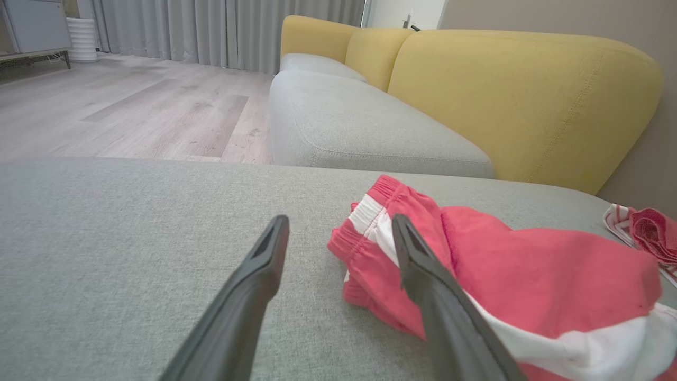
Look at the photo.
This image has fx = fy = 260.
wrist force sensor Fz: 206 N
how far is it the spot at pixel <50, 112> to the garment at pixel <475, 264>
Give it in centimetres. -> Approx. 193 centimetres.
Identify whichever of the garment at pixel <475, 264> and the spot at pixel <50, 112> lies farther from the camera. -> The spot at pixel <50, 112>.
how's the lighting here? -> Bright, soft and even.
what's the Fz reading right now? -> The wrist force sensor reads 206 N on Fz.
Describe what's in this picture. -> A two-finger gripper points at a crumpled red and white piece of clothing on a grey cushioned surface, with a yellow-backed sofa and a pale wood floor behind.
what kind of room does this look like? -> It looks like a living room with a sofa, wood-look floor and grey curtains.
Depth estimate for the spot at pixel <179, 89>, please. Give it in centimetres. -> Approx. 195 centimetres.
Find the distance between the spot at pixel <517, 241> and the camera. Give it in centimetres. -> Approx. 16 centimetres.
